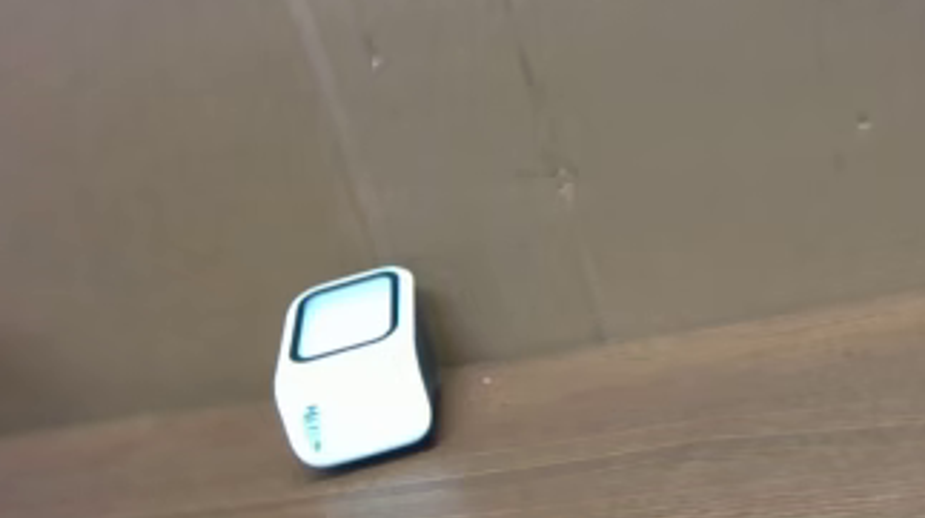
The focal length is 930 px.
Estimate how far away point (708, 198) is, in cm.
60.0
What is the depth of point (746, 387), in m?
0.545
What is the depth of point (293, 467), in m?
0.606
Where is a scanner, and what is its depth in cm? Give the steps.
Position in the image: (350, 373)
Edge pixels: (272, 388), (425, 352)
Size in the image = √((425 - 272)² + (388 - 352)²) = 157 px
Physical size ≈ 9.4 cm
Distance = focal length · physical size / size in the image = 930 · 9.4 / 157 = 55.7 cm
